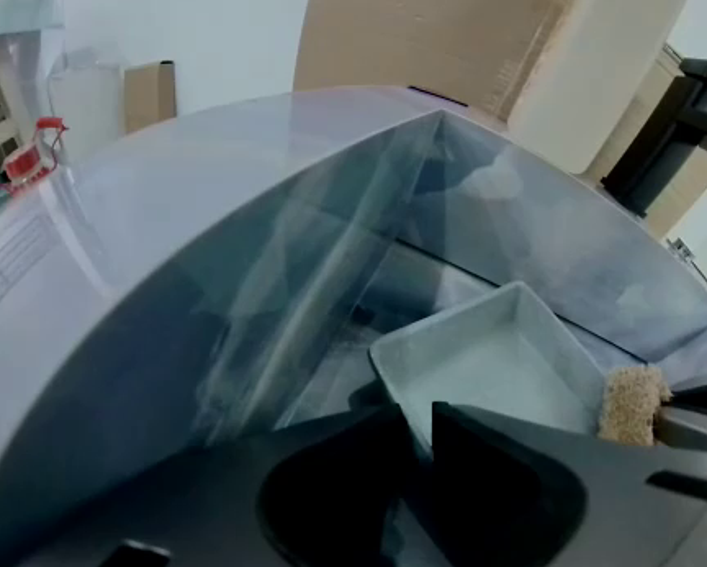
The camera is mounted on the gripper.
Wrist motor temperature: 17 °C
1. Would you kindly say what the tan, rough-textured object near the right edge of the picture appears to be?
A sponge or scrubber
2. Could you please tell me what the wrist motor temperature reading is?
The wrist motor temperature reading is 17 °C.
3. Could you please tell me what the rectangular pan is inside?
The pan is inside a sink-like basin.
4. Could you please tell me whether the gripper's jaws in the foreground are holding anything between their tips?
No, there is nothing visible held between the tips of the jaws.
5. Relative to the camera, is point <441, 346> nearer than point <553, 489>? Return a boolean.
False
